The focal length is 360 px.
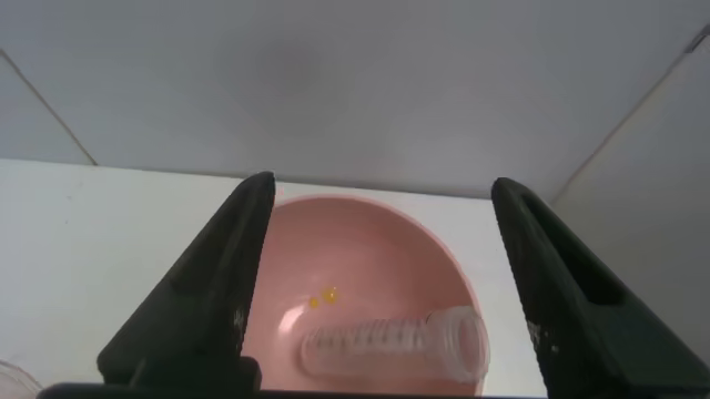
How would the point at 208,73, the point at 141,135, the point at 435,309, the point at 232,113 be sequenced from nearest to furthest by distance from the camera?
the point at 435,309 → the point at 208,73 → the point at 232,113 → the point at 141,135

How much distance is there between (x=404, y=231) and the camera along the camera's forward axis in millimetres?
210

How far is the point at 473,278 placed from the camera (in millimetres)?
270

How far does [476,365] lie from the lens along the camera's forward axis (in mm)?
162

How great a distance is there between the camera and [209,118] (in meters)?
0.26

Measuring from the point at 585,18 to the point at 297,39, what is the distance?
15.3 centimetres

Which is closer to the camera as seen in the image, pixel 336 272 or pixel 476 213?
pixel 336 272

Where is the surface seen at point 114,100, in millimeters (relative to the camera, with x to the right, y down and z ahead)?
(-166, -72, 249)

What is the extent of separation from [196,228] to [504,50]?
24.6 centimetres

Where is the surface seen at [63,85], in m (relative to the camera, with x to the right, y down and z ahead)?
(-0.195, -0.080, 0.241)

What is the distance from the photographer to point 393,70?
217 millimetres

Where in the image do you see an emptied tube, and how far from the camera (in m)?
(399, 344), 0.218 m

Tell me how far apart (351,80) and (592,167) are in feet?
0.65

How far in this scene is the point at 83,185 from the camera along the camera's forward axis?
29.8 centimetres

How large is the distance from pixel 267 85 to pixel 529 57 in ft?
0.52

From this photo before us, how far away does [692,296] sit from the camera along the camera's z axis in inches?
9.92

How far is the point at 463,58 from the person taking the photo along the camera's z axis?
0.21 m
